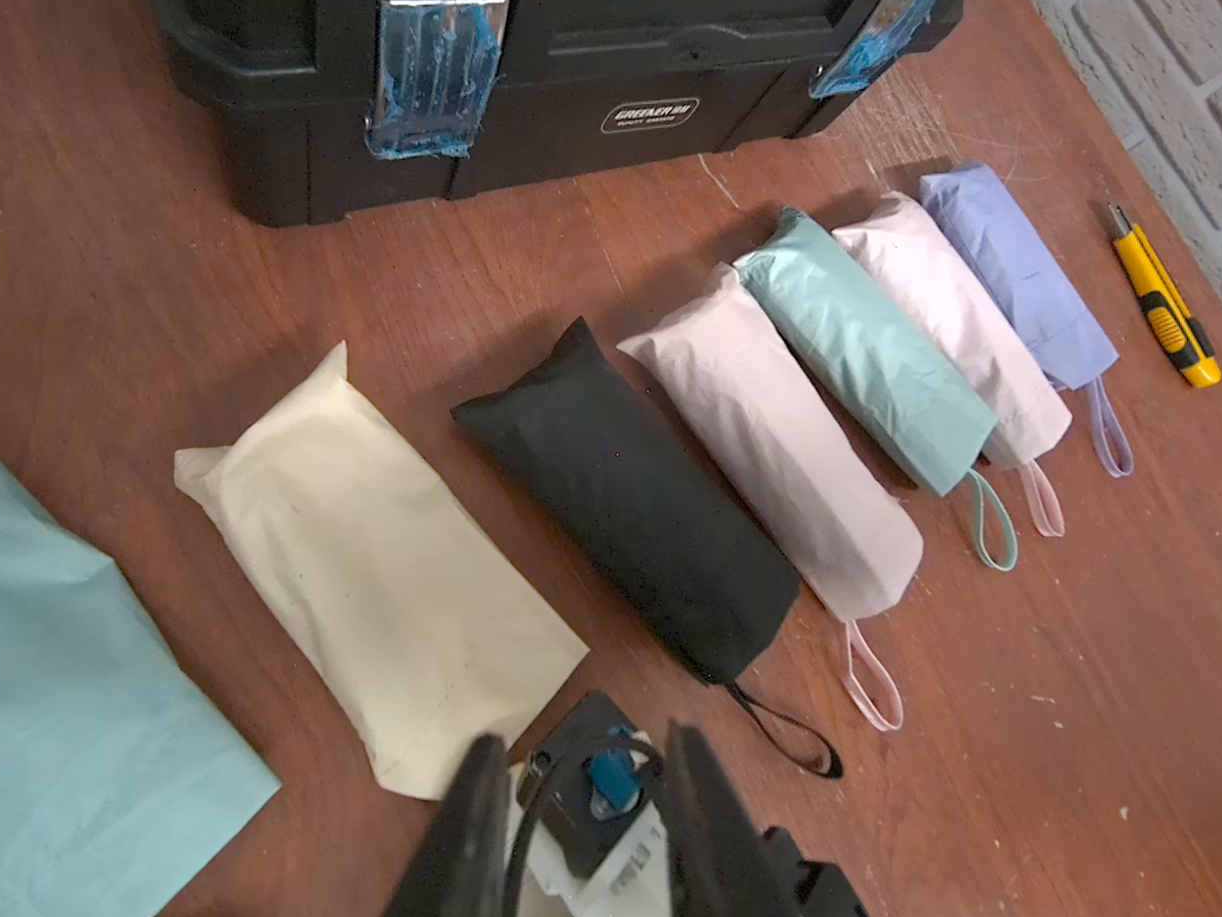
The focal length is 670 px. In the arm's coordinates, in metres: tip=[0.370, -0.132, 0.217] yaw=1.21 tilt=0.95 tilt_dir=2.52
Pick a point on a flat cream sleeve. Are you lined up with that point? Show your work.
Flat cream sleeve: pixel (376, 553)
Spot straight below the gripper: (427, 721)
Gap right in the picture ≈ -0.026 m
Gap up in the picture ≈ 0.058 m
Picture right, in the arm's axes = (cos(yaw), sin(yaw)) = (cos(1.21), sin(1.21)) = (0.353, 0.936)
Picture up, in the arm's axes = (-sin(yaw), cos(yaw)) = (-0.936, 0.353)
Move = gap right · picture right + gap up · picture up = -0.026 · (0.353, 0.936) + 0.058 · (-0.936, 0.353) = (-0.063, -0.004) m
Target = tip + move = (0.370, -0.132) + (-0.063, -0.004) = (0.307, -0.136) m
Length of the move = √((-0.063)² + (-0.004)²) = 0.063 m
Lined up (within 0.02 m)? 0.063 ≥ 0.02, so no
